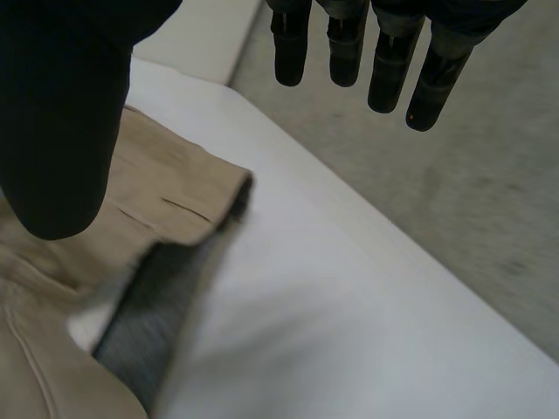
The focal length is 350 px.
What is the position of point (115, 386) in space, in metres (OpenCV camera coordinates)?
(-0.094, 0.105, 0.200)

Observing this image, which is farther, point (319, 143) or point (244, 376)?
point (319, 143)

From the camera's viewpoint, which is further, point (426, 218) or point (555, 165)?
point (426, 218)

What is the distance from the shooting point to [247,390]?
0.772 ft

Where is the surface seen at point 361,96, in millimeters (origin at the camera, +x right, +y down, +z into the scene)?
(169, -220, 686)

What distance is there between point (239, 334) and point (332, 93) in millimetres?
594

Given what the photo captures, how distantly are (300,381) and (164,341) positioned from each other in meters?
0.106

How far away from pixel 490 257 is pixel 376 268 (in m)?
0.223

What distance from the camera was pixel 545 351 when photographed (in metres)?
0.501

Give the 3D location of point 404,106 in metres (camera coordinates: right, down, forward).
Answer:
(0.235, -0.182, 0.626)

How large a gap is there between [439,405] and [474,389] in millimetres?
70

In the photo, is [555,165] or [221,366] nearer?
[221,366]

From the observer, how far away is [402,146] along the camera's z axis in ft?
2.083

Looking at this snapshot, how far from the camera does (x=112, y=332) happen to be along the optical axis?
0.226 meters

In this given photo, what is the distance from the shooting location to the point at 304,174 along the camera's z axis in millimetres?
638

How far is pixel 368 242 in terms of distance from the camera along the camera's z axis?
52.4cm

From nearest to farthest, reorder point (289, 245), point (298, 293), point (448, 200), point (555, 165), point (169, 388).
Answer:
1. point (169, 388)
2. point (298, 293)
3. point (289, 245)
4. point (555, 165)
5. point (448, 200)

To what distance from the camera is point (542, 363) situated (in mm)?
470

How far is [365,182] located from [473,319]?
12.26 inches

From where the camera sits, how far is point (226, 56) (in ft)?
2.908

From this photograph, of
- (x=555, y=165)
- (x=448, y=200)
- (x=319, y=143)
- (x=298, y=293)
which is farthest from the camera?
(x=319, y=143)

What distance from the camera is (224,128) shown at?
639 mm

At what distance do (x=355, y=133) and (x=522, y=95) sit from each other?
0.929 ft
